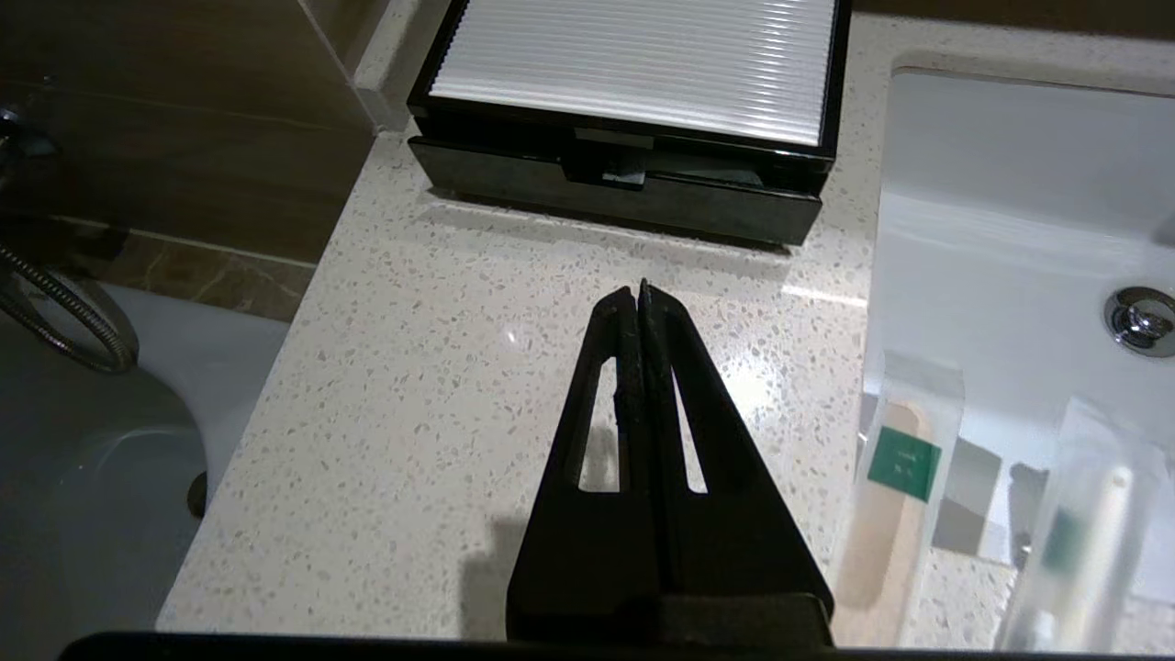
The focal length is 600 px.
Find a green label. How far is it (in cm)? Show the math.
Pixel: (903, 466)
Endpoints: (875, 452), (934, 474)
Span in the image = sqrt((934 - 875)^2 + (474 - 452)^2) = 63 px
Physical span ≈ 2.8 cm
Distance = focal length * physical span / span in the image = 600 * 2.8 / 63 = 26.7 cm
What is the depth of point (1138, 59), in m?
0.362
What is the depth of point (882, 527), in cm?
27.5
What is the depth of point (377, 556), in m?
0.295
